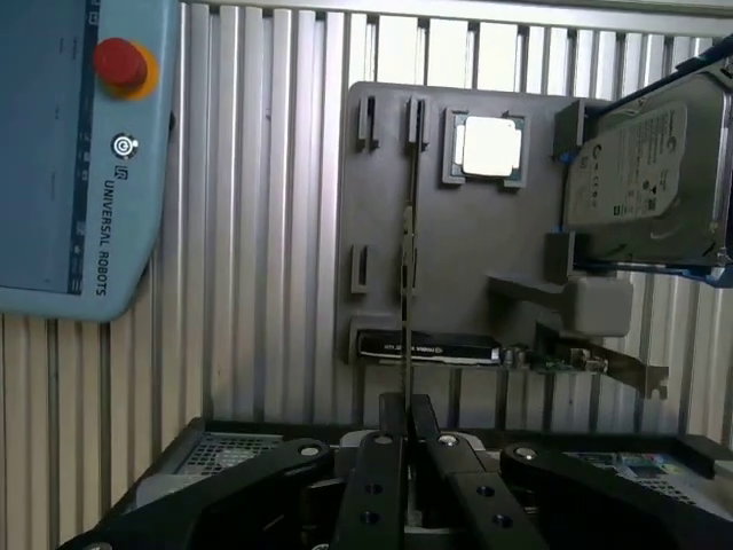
### quick q: the green expansion card at pixel column 481, row 350 farther from cam than the grey fixture plate at pixel column 458, row 264? Answer yes or no.
No.

### how far away is the surface at column 572, row 407 from the camera in this shot
0.375 meters.

### Depth to the hard drive at pixel column 641, row 172, please.
0.262 meters.

### How far does the surface at column 151, row 371 lie from the point of view of this shot?
0.351 meters.

### Given the surface at column 656, row 28 and the surface at column 628, row 241, return the one farther from the camera.
The surface at column 656, row 28.

### Which of the surface at column 101, row 501 or the surface at column 302, row 457 is the shorter distance from the camera?
The surface at column 302, row 457.

### Not the pixel distance, the real one: how far is the hard drive at pixel column 641, row 172 from the square processor at pixel column 490, row 148?
0.107 meters.

### Checking: how far is the square processor at pixel column 490, row 148 from my camera right now?
0.335 meters.

